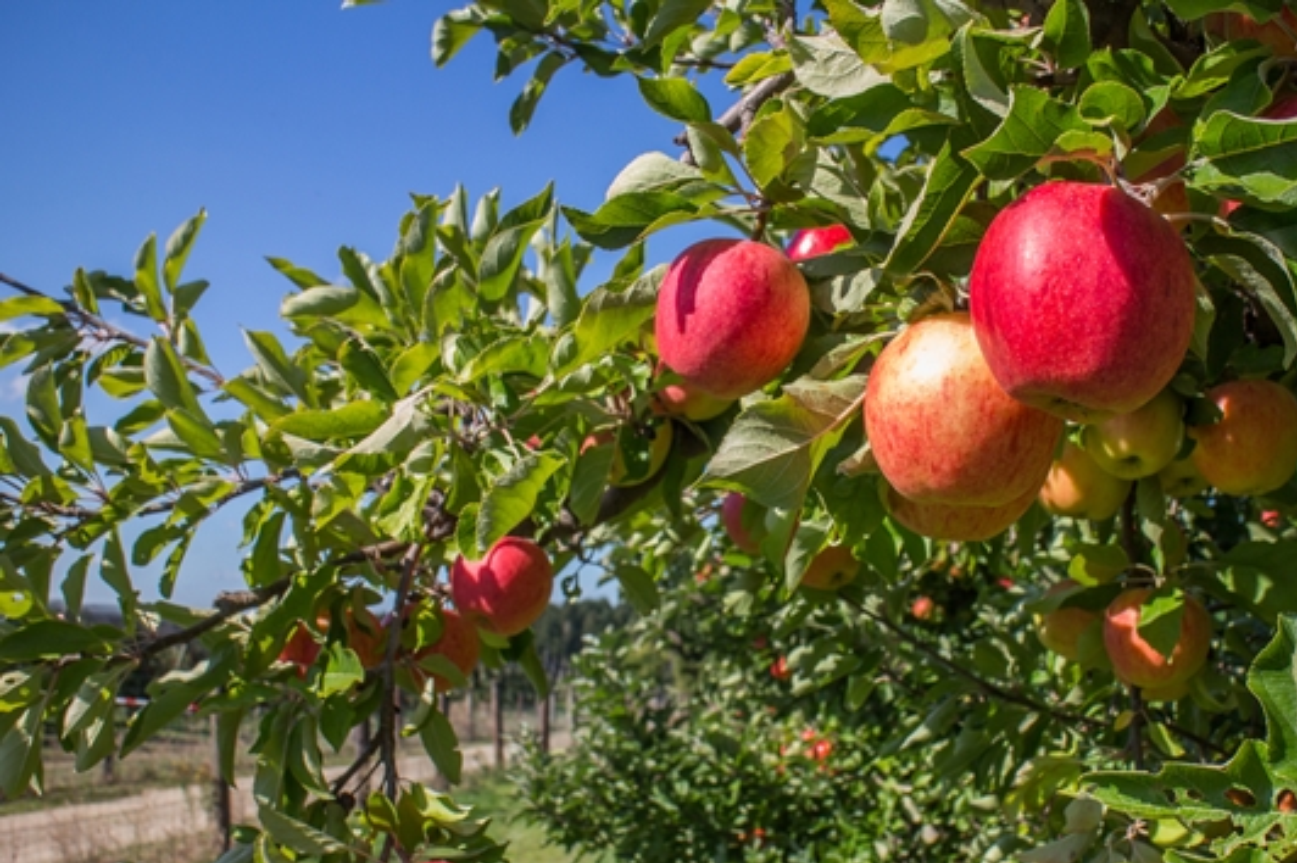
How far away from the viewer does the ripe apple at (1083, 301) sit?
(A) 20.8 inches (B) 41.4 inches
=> A
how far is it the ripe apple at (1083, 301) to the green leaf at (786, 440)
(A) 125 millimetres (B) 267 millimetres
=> A
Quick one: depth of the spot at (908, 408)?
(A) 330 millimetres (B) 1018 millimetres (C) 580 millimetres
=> C
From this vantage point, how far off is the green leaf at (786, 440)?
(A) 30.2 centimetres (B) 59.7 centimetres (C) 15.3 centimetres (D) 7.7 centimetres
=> B
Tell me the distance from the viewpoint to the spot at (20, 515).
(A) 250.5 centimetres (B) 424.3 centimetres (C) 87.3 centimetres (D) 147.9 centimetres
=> C
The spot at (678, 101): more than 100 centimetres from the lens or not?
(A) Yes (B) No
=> B
